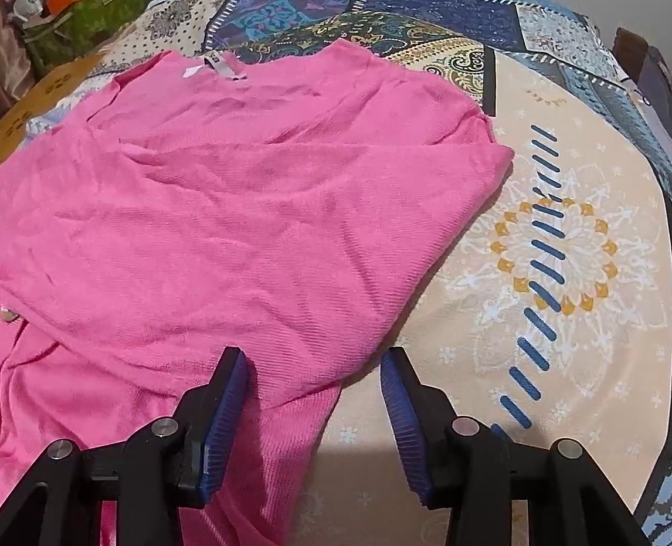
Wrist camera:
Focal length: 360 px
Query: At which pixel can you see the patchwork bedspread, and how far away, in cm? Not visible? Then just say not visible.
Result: (586,246), 12 centimetres
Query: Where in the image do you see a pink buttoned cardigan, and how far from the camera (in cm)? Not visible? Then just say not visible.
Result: (216,234), 13 centimetres
